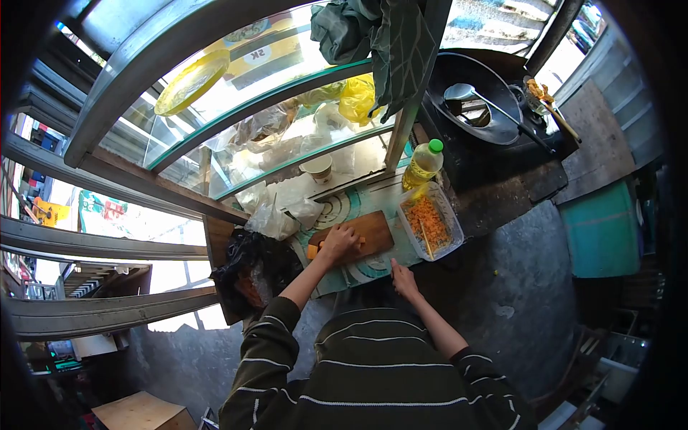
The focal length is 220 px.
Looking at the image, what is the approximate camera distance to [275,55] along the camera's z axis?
402 mm

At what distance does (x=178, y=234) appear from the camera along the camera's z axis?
1531mm

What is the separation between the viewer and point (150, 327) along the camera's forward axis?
1.411m

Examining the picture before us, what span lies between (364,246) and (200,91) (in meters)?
0.540

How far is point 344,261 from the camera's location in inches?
24.37

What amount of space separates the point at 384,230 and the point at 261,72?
1.757ft

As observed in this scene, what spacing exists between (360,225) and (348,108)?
0.309m

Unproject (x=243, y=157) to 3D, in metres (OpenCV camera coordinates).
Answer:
(-0.303, -0.211, 0.666)

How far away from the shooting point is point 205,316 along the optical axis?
1.371 meters

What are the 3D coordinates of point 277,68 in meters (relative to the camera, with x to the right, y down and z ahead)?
(-0.142, -0.375, 0.430)

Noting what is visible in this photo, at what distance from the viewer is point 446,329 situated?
371 mm

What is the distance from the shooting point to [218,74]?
0.266 metres

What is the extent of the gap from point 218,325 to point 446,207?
1.662 m

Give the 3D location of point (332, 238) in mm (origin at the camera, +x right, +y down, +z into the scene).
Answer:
(-8, 43, 552)

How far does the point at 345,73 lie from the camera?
260 mm

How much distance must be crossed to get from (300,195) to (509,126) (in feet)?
2.236

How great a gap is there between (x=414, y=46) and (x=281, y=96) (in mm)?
183

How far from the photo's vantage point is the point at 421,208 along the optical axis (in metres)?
0.615
